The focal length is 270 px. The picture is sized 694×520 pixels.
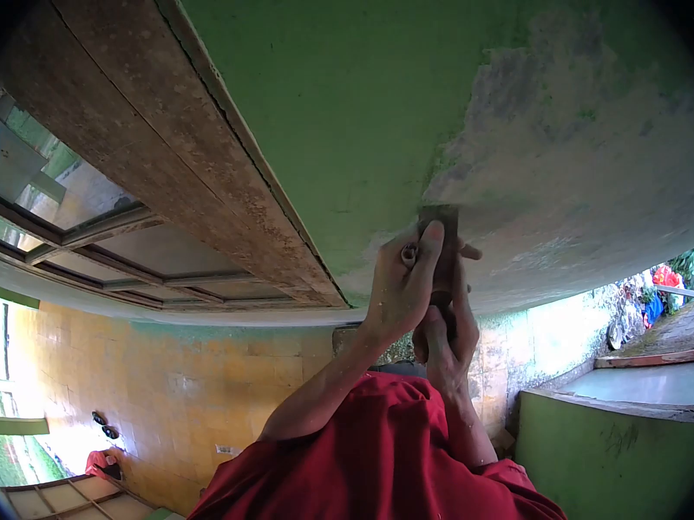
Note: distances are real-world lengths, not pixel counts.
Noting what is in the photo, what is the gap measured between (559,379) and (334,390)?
81.94 inches

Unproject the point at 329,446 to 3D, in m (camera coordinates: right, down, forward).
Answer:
(-0.020, 0.222, 0.262)

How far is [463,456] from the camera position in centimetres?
29.1

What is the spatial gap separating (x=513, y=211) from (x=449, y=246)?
8.1 centimetres

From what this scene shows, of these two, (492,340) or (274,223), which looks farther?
(492,340)

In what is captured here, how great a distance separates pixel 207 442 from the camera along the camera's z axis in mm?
1412

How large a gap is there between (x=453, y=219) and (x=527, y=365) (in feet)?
6.15

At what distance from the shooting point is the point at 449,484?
18.7 centimetres

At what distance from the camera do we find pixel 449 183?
0.19m

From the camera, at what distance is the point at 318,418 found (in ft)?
0.96

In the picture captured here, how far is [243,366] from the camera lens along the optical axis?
63.11 inches

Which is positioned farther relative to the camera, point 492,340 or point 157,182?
point 492,340

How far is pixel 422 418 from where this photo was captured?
0.32m

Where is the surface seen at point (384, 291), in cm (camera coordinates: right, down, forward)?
(3.4, 2.9, 24.2)

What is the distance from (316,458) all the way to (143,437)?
7.642ft

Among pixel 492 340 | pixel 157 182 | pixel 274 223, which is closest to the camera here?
pixel 157 182

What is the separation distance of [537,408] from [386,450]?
5.266 feet

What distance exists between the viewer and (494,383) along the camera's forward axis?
1.44 meters

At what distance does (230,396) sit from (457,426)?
1.72 meters

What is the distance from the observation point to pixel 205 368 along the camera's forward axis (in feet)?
5.20

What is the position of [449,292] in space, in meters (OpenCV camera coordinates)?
(0.104, 0.032, 0.255)

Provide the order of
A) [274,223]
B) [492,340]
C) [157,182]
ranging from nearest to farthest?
[157,182] → [274,223] → [492,340]

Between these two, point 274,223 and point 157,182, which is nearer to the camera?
point 157,182
